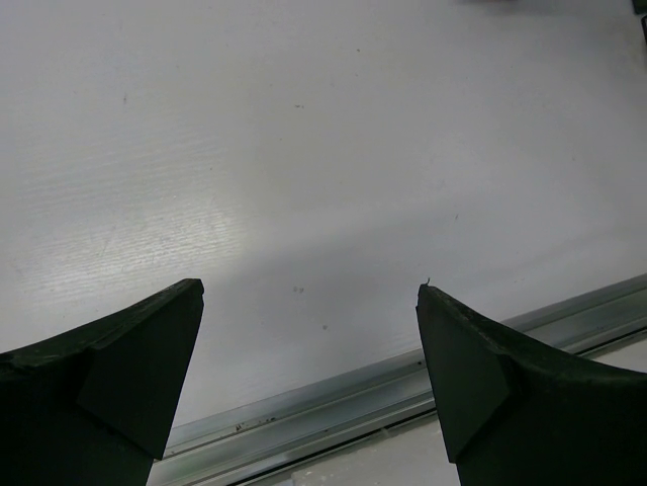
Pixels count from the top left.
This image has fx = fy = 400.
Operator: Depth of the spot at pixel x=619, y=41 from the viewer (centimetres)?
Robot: I'd estimate 41.6 centimetres.
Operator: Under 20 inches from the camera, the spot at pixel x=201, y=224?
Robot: yes
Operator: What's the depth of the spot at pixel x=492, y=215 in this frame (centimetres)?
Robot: The spot at pixel x=492, y=215 sits about 38.3 centimetres away.
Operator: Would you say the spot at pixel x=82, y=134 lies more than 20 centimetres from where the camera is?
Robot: yes
